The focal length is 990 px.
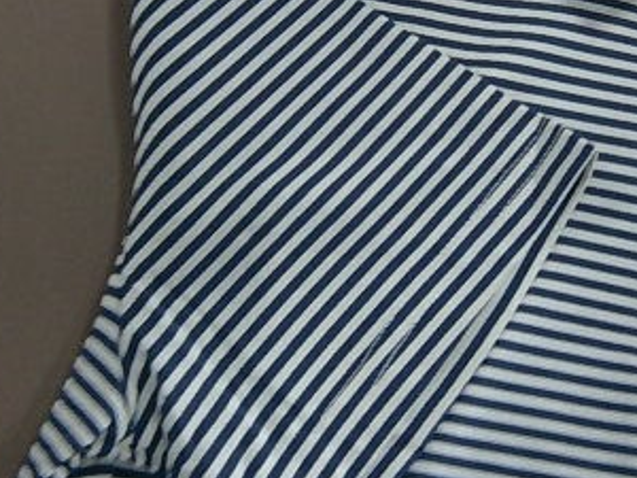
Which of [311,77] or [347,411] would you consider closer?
[347,411]

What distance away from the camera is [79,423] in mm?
282

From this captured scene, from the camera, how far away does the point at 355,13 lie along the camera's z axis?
32.9 cm

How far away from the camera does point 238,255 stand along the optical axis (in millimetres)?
305

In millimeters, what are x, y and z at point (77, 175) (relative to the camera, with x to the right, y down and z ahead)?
(-75, -20, 310)

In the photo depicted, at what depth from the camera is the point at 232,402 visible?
0.966 ft

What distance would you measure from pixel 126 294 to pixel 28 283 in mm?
31

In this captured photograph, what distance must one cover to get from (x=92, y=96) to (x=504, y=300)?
146 mm

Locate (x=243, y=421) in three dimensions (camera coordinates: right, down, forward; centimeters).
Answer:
(-2.2, 5.3, 29.2)

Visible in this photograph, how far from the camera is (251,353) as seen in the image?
0.299 meters

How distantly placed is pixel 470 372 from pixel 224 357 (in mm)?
74

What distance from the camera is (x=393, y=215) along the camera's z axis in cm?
31.2

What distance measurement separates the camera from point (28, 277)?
301mm

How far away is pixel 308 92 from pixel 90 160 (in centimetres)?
7.3

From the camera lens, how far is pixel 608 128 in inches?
13.01

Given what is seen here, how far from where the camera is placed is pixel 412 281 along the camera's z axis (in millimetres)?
308

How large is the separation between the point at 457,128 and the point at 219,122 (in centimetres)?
7.8

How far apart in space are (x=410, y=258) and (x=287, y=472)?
7.4cm

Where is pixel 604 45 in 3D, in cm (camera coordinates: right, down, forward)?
(10.0, -6.7, 33.9)

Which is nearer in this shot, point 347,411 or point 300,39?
point 347,411
